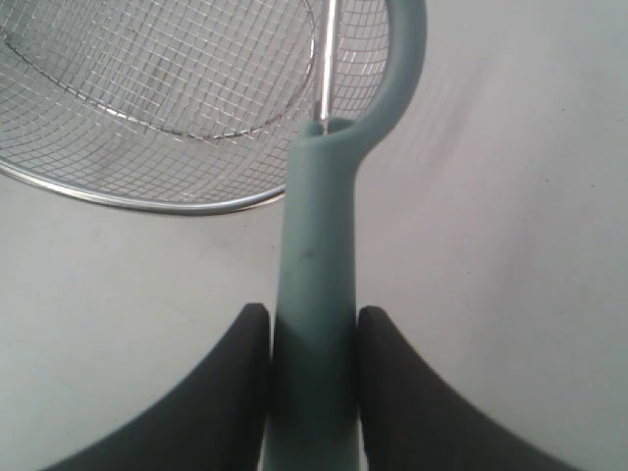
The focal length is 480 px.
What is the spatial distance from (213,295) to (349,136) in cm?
18.3

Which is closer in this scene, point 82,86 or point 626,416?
point 626,416

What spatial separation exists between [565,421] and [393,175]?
15.9 centimetres

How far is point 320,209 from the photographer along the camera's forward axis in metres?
0.113

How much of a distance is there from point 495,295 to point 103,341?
0.223 meters

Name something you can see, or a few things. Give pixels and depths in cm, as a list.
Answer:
- peeler (316, 285): 10.8 cm
- basket (148, 98): 28.2 cm

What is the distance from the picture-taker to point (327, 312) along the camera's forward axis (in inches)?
4.17

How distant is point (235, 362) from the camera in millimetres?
87

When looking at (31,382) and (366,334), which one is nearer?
(366,334)

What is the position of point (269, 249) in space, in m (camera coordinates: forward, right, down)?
(0.275, -0.025, 0.020)

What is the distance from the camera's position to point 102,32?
0.285m

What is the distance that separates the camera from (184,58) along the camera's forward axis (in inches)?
11.05

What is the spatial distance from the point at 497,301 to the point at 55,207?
25.8 centimetres

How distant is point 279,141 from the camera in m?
0.274

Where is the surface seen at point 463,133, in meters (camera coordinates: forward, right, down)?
(0.267, 0.083, -0.044)

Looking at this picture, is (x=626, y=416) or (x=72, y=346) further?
(x=72, y=346)

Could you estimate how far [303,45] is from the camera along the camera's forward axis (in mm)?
273

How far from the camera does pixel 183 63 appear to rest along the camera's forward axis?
0.921 ft
